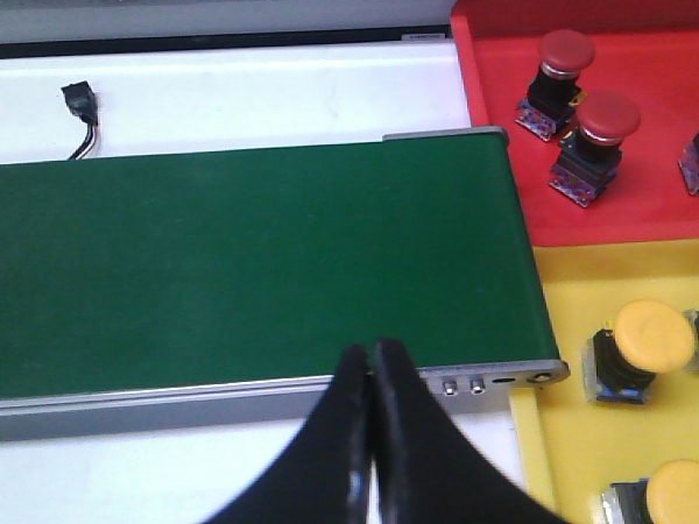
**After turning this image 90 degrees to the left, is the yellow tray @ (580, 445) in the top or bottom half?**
top

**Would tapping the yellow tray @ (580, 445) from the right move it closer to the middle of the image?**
yes

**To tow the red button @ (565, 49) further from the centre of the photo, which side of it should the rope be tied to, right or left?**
right

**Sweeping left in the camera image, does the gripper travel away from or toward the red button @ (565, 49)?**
away from

